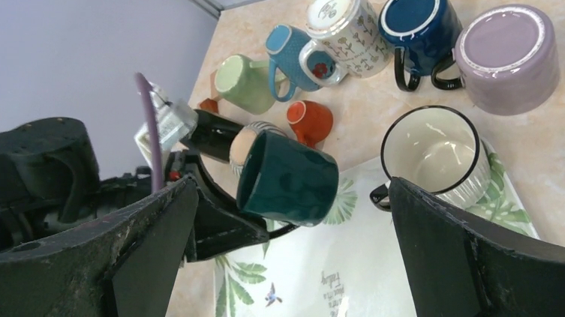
Query: In a depth map from this camera where larger values mean farther, would the dark green ceramic mug at 288,180 have a larger value than the orange mug at 311,118?
Result: No.
Query: In a depth map where nearer surfaces are rendered brighter, which of the dark green ceramic mug at 288,180 or the orange mug at 311,118 would appear brighter?
Result: The dark green ceramic mug.
